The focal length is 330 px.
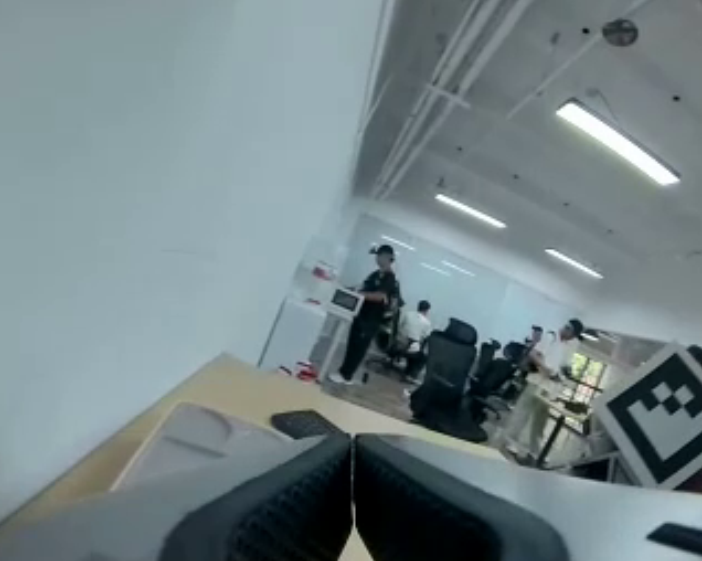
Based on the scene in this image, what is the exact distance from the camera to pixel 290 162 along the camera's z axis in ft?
2.931

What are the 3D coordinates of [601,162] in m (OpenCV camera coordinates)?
(2.981, -1.389, 3.319)

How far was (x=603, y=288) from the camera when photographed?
464.2 centimetres

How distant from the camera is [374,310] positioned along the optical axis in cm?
346.2

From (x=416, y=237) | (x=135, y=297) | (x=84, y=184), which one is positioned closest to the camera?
(x=84, y=184)

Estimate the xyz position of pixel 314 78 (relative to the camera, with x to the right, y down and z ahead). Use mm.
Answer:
(-89, -501, 748)

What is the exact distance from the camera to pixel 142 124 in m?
0.272

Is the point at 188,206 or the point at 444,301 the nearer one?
the point at 188,206

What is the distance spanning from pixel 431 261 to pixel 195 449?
4.606 metres

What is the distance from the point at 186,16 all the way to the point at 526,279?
5349mm

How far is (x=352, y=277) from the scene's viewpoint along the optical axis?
15.476 feet

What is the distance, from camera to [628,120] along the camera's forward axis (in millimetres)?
2510

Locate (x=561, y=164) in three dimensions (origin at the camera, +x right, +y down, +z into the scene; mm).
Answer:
(2748, -1498, 3815)

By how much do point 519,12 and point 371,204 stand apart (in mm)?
3451

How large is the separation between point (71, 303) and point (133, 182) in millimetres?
137

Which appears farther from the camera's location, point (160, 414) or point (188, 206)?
point (160, 414)

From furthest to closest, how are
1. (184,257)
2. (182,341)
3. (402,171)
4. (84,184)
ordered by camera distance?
(402,171) → (182,341) → (184,257) → (84,184)

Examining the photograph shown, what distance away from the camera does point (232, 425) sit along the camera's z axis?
0.468 meters

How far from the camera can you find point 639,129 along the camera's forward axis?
253.1cm

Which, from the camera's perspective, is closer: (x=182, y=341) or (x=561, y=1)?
(x=182, y=341)

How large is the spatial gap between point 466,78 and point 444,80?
0.529 feet

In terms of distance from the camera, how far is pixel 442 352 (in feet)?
8.090

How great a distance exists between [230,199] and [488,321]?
4815 millimetres
